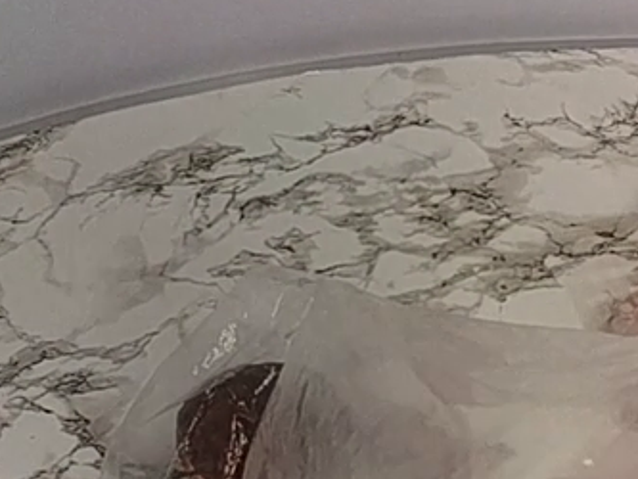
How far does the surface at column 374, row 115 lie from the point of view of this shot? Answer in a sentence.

Measured from the camera, the surface at column 374, row 115 is 0.482 meters away.

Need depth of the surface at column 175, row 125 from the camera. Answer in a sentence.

The distance from the camera to the surface at column 175, row 125 is 0.474 meters.

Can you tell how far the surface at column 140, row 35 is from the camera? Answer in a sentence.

Along the camera's viewing axis, the surface at column 140, row 35 is 0.465 meters out.

